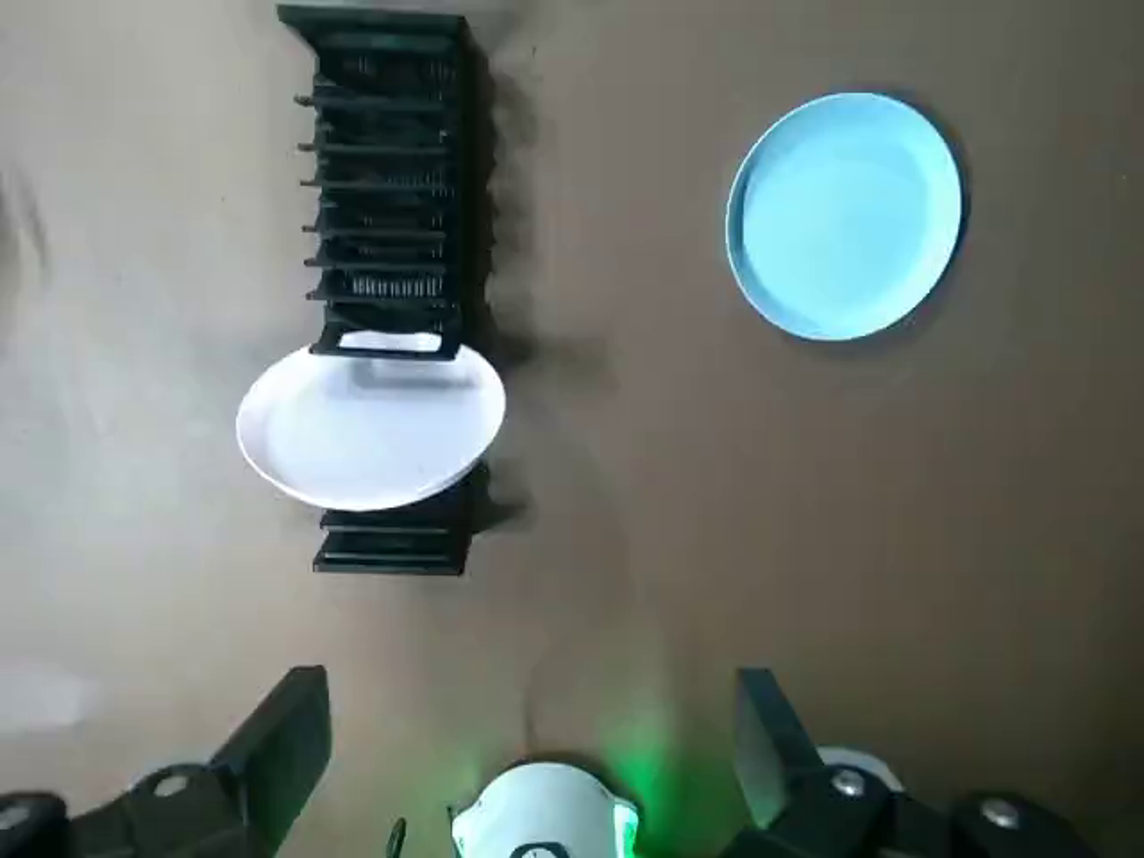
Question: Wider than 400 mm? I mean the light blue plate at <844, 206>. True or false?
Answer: False.

